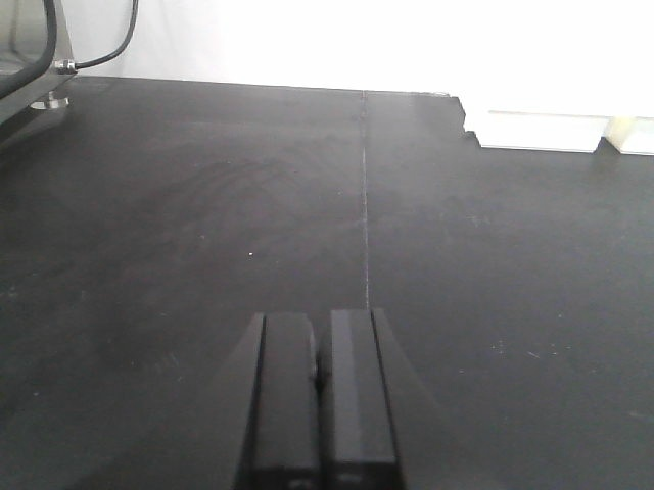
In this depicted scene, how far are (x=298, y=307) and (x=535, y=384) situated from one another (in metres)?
0.156

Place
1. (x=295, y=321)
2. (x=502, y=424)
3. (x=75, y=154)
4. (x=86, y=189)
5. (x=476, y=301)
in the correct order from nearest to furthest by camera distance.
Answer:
(x=295, y=321) → (x=502, y=424) → (x=476, y=301) → (x=86, y=189) → (x=75, y=154)

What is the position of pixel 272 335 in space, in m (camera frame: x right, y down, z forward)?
(-0.009, 0.023, 0.102)

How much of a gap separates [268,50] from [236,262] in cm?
47.6

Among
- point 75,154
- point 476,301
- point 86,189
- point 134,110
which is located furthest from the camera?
point 134,110

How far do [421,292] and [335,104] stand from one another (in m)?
0.409

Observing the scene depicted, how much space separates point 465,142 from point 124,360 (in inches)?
18.03

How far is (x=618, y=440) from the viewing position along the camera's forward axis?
0.272m

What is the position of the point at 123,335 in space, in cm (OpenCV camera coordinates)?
(-12.4, 7.3, 32.7)

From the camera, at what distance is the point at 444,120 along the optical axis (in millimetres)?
666

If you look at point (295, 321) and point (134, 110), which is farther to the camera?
point (134, 110)

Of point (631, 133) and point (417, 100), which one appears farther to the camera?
point (417, 100)

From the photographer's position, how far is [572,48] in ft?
2.384

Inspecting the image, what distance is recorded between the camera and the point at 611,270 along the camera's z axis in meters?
0.402

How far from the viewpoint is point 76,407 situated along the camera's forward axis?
0.281m

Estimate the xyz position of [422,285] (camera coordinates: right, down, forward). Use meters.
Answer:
(0.080, 0.047, 0.376)

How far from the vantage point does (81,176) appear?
0.509 metres

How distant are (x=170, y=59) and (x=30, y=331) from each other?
0.565 m

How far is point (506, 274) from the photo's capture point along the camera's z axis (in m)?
0.392

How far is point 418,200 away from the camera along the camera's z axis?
0.483 meters

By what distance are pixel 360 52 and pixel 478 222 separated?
0.406 m

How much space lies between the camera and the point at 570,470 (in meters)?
0.257
